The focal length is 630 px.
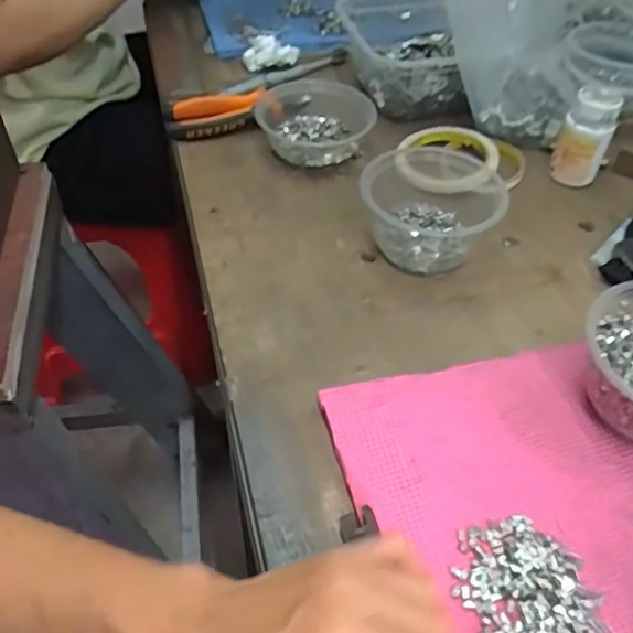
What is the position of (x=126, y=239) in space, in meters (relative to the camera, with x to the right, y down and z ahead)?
(-0.313, -0.126, 1.044)

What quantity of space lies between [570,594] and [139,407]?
79.2 centimetres

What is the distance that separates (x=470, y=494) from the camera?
37.4 centimetres

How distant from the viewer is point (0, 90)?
77.6 cm

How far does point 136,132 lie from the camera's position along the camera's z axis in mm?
907

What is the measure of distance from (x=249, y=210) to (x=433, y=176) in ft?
0.554

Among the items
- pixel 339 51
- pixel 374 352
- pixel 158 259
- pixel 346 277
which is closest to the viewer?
pixel 374 352

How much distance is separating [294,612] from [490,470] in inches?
7.08

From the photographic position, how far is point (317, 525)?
371 millimetres

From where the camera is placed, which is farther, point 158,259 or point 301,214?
point 158,259

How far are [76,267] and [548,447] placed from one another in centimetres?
54.7

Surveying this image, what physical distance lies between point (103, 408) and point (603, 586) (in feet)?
2.733

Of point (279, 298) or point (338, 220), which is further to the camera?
point (338, 220)

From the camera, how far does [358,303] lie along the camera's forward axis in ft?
1.628

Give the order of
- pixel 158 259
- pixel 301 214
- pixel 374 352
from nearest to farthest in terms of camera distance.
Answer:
pixel 374 352 → pixel 301 214 → pixel 158 259

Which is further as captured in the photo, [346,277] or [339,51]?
[339,51]

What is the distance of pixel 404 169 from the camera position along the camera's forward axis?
568 millimetres

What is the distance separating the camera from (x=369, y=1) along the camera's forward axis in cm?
71.4

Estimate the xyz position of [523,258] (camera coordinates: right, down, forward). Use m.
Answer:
(0.174, -0.049, 0.536)

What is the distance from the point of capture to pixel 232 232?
0.554 meters

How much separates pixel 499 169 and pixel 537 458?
30.5cm

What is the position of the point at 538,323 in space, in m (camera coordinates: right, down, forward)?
(0.171, 0.006, 0.489)

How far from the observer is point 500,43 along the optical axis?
1.966 ft
